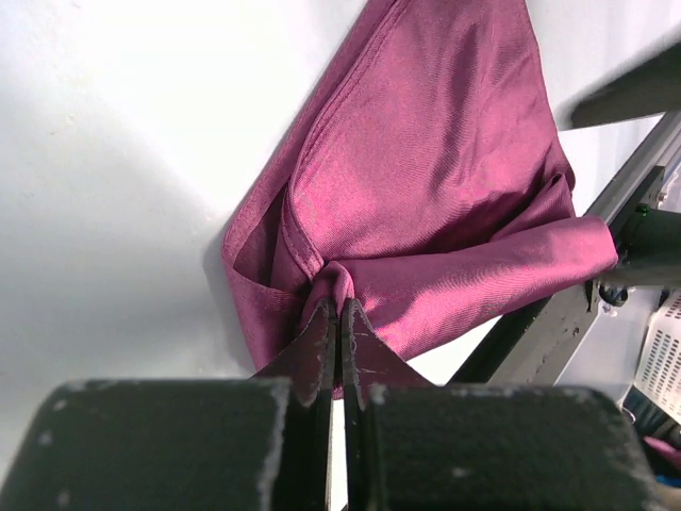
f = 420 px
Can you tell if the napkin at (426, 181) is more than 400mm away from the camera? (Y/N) N
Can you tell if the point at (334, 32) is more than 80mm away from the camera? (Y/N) Y
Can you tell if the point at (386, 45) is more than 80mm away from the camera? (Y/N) Y
